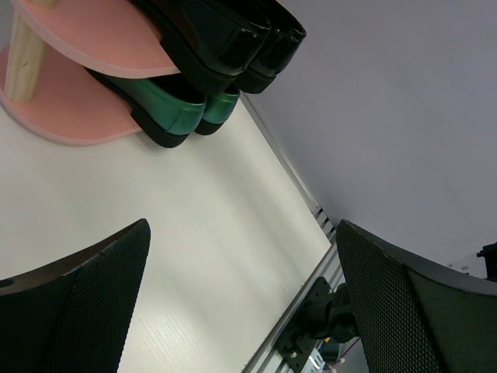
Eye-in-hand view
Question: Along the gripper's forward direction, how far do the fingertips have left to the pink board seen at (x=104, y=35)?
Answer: To be level with the pink board seen at (x=104, y=35), the gripper must still advance 239 millimetres.

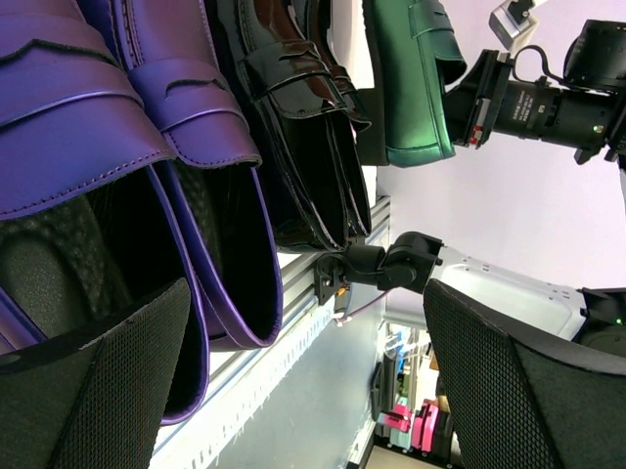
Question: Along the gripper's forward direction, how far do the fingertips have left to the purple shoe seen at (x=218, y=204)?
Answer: To be level with the purple shoe seen at (x=218, y=204), the gripper must still advance 108 millimetres.

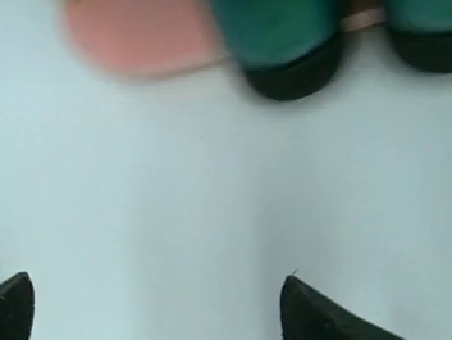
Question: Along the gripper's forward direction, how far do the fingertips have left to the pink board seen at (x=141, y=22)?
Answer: To be level with the pink board seen at (x=141, y=22), the gripper must still advance 271 millimetres.

